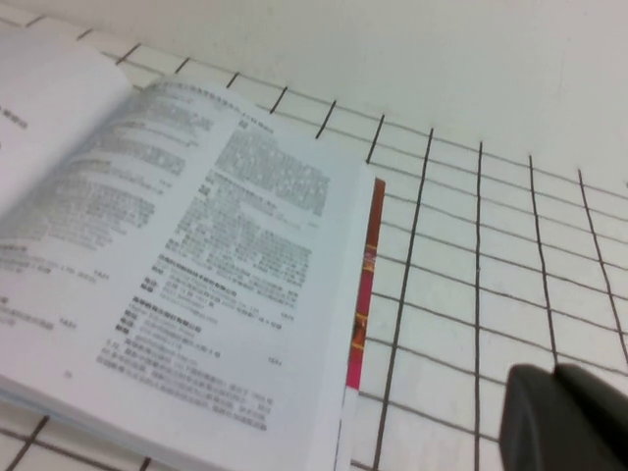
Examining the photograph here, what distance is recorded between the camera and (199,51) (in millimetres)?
564

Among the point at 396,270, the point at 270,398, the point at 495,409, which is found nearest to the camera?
the point at 270,398

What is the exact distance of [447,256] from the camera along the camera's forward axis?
41.3cm

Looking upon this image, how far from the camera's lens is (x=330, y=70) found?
21.63 inches

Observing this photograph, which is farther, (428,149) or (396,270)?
(428,149)

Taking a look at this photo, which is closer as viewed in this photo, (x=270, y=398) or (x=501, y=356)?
(x=270, y=398)

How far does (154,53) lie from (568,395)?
1.754 ft

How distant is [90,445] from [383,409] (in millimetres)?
138

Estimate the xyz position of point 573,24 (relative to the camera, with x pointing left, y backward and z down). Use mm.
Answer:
(-211, -485, -181)

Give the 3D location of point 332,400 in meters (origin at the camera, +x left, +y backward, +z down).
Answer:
(-0.010, -0.289, 0.074)

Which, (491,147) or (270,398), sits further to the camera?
(491,147)

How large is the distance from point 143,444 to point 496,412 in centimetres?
18.1

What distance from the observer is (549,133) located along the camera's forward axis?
1.785ft

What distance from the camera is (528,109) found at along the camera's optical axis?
534 millimetres

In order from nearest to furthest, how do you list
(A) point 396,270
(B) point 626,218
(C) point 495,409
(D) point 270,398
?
(D) point 270,398 → (C) point 495,409 → (A) point 396,270 → (B) point 626,218

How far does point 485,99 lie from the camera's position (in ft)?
1.760

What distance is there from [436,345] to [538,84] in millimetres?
292

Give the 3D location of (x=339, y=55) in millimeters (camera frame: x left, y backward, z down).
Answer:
(-24, -540, -174)

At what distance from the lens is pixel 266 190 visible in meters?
0.392

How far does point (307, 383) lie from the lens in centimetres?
29.2

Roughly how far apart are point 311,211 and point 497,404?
0.169 m

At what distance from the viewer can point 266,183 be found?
1.300ft

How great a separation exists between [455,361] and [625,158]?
323mm
